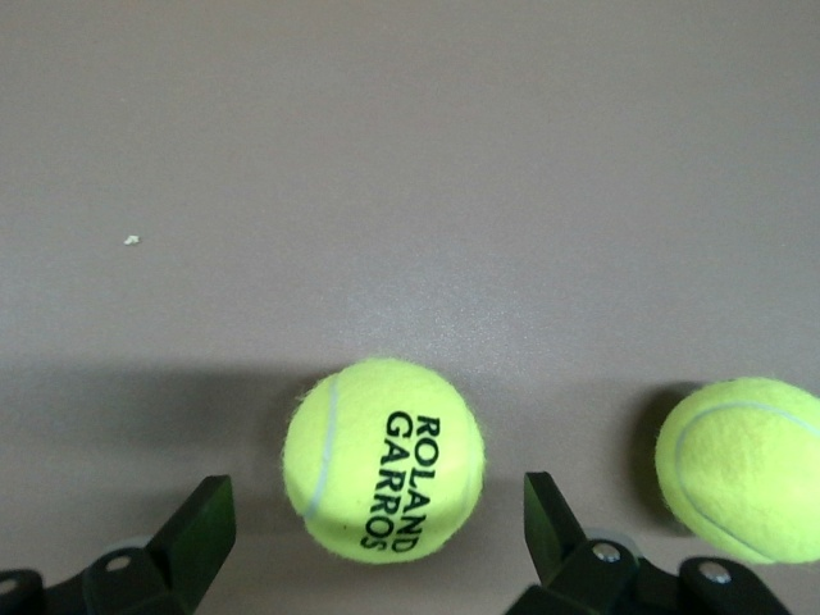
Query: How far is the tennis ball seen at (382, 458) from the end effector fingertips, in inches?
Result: 0.8 in
